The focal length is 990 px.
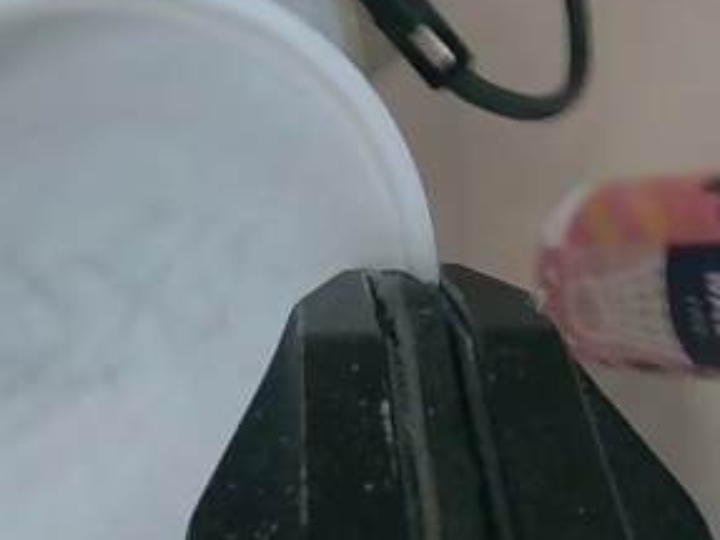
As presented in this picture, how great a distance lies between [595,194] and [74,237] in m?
0.25

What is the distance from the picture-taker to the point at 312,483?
6.4 cm

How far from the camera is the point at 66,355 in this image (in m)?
0.11

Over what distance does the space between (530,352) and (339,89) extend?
0.114 feet

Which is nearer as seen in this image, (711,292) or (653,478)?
(653,478)

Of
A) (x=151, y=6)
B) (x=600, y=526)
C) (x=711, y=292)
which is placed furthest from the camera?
(x=711, y=292)

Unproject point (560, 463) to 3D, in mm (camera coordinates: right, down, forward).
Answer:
(13, 13, 66)

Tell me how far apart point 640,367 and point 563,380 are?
0.863 feet

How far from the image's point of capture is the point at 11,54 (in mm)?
89

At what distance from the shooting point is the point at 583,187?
33.8 centimetres

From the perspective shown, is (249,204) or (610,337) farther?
(610,337)

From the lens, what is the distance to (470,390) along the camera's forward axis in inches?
2.78

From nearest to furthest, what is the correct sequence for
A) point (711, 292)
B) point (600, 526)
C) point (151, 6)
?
point (600, 526) → point (151, 6) → point (711, 292)

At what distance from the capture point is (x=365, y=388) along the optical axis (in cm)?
7.1

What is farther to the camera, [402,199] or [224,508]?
[402,199]

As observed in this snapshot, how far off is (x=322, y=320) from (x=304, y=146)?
24 mm

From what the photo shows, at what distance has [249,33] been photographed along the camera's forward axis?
0.305 feet

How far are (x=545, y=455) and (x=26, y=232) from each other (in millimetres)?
62

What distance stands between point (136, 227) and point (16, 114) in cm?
1.8

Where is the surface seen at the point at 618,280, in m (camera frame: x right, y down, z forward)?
(0.079, 0.003, 0.305)

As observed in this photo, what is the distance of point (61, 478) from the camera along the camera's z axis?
0.340ft

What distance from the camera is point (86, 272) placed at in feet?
0.35

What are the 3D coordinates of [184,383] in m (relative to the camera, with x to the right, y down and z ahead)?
(-0.020, 0.012, 0.109)
